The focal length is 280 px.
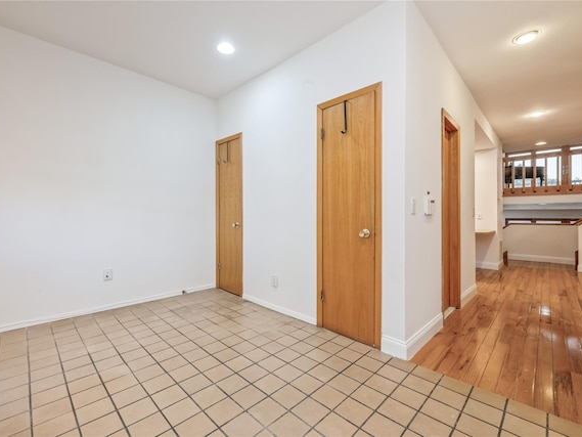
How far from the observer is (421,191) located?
96.3 inches

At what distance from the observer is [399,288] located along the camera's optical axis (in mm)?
2207

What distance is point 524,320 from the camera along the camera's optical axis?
3.01m

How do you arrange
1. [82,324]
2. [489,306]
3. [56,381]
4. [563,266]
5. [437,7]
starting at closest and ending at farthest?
[56,381], [437,7], [82,324], [489,306], [563,266]

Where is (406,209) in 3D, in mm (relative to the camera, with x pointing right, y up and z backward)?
(887, 71, -2198)

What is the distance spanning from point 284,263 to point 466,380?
1834mm

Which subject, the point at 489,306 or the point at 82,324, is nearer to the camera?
the point at 82,324

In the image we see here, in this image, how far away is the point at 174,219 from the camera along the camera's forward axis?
379 cm

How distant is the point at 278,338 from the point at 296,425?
1.04 meters

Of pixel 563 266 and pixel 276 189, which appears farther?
pixel 563 266

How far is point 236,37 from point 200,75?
97 cm

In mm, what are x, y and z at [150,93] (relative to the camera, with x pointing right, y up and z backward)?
(-1781, 1584, -3543)

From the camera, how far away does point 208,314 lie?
121 inches

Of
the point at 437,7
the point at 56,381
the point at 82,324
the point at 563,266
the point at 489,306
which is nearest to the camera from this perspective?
the point at 56,381

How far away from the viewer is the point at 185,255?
12.8ft

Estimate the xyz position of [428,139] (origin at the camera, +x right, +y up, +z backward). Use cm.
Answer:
(122, 70, -254)

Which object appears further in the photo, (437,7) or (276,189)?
(276,189)

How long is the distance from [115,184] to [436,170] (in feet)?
11.4

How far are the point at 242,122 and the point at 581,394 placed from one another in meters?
3.87

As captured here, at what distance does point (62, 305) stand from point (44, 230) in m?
0.80

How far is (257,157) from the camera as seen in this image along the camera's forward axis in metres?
3.45

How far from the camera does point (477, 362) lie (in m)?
2.16

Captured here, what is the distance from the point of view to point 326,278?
2701mm
